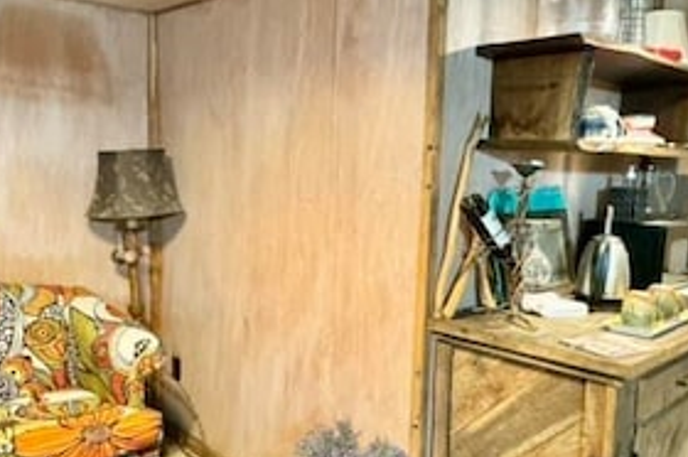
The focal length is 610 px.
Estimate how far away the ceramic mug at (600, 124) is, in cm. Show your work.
Edges: (579, 125), (621, 125)
Actual span ≈ 14.1 cm
Span in pixels = 621 - 579 = 42 px
Distance from the camera = focal length * actual span / span in pixels = 610 * 14.1 / 42 = 204.8 cm
